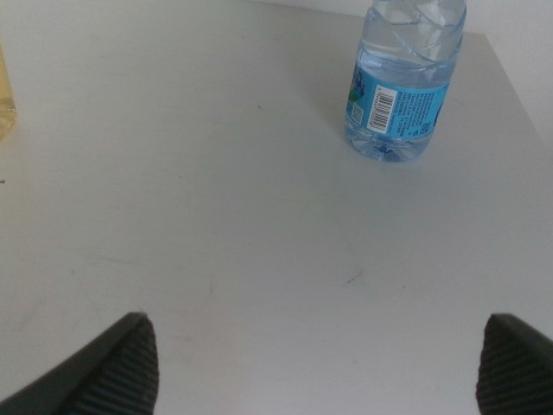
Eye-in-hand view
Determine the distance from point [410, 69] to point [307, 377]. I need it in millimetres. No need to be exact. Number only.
201
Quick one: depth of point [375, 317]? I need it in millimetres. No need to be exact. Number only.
284
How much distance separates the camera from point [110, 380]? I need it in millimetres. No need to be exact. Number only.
93
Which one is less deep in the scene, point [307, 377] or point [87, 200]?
point [307, 377]
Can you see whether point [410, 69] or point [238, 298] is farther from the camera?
point [410, 69]
